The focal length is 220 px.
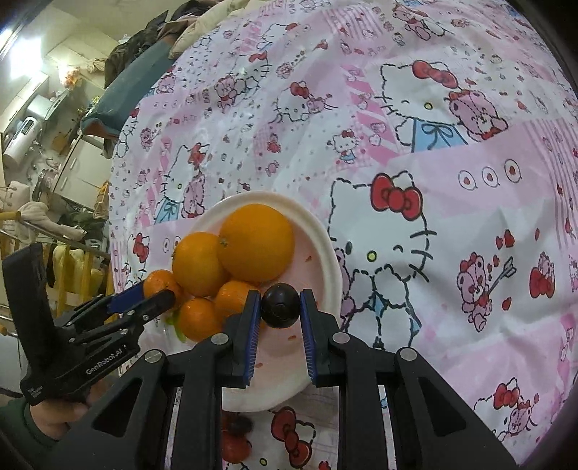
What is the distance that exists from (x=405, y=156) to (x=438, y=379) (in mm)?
154

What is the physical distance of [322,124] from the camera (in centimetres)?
19.9

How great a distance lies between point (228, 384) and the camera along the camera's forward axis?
65 mm

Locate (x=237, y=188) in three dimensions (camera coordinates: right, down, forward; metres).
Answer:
(-0.045, -0.055, 0.228)

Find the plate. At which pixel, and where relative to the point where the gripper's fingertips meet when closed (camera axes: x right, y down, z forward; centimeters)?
(325, 235), offset (3.1, -4.0, 2.4)

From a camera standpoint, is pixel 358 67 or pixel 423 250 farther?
pixel 358 67

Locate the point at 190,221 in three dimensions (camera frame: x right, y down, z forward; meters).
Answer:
(-0.108, -0.024, 0.255)

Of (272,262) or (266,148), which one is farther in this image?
(266,148)

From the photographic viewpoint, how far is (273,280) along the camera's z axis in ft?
0.597

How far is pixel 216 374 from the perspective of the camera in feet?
0.214

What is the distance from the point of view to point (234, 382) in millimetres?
65

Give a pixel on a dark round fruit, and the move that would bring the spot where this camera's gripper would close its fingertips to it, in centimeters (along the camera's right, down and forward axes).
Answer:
(280, 306), offset (-0.1, -0.3, -1.7)

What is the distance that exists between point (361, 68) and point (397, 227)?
0.682ft

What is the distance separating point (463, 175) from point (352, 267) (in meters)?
0.109

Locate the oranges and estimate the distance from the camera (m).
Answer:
(255, 246), 0.156 m

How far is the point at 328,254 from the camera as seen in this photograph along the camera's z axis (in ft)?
0.489

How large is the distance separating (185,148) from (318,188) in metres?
0.246

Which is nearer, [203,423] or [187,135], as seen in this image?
[203,423]

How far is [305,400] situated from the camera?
0.136m

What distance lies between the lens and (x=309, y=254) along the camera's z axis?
17.1cm
